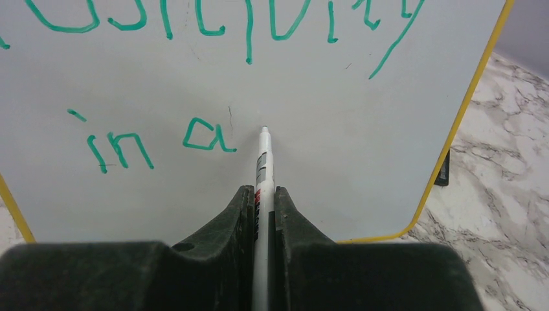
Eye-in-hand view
Quick one: the point at (101, 74) nearer the lens than the point at (513, 254)? Yes.
Estimate how far from the lens the point at (434, 213) is. A rough figure will do. Tell me briefly. Around 14 inches.
distance from the point at (513, 254) to the point at (502, 168)? A rough figure will do. Tell me briefly. Roughly 5 inches.
